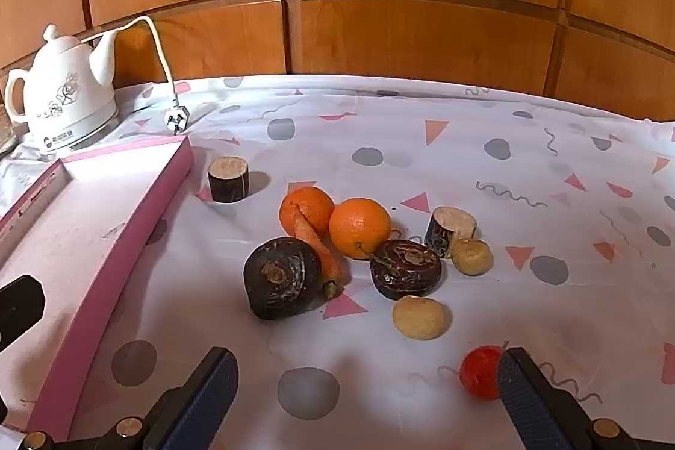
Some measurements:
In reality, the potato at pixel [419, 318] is 3.0cm wide.
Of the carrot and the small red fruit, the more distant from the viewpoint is the carrot.
